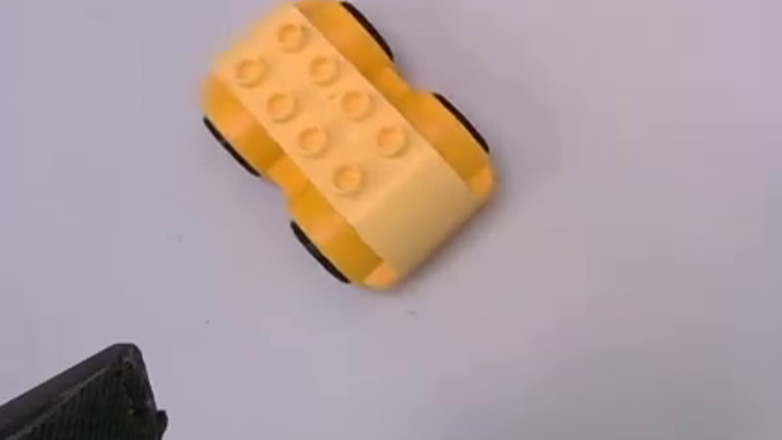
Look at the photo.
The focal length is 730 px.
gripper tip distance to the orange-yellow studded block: 4.6 inches
